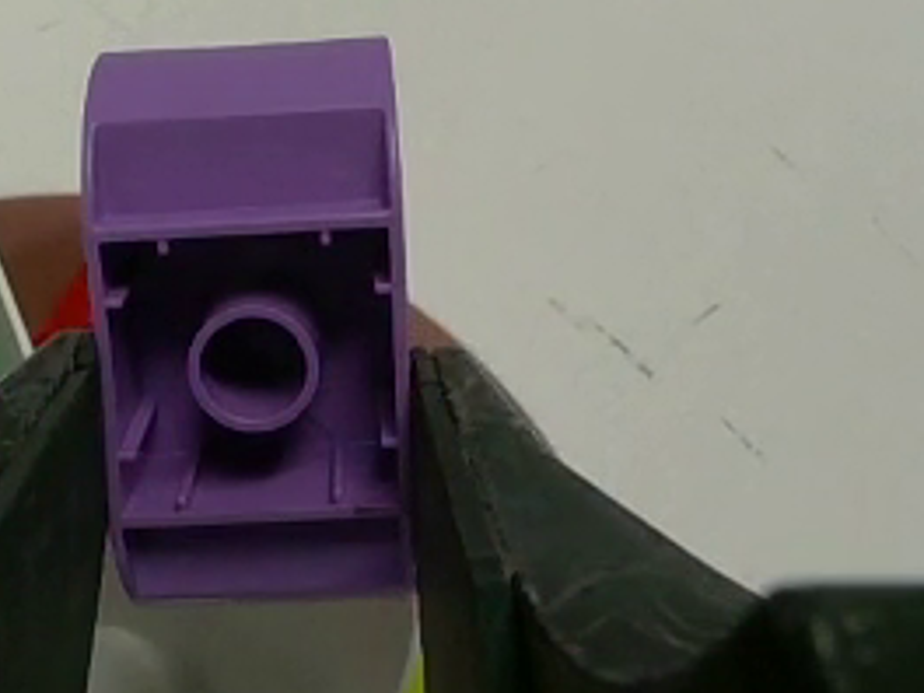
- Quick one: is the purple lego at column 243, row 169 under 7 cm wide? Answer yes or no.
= Yes.
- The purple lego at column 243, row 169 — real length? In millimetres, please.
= 57
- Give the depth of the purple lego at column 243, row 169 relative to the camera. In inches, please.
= 5.4
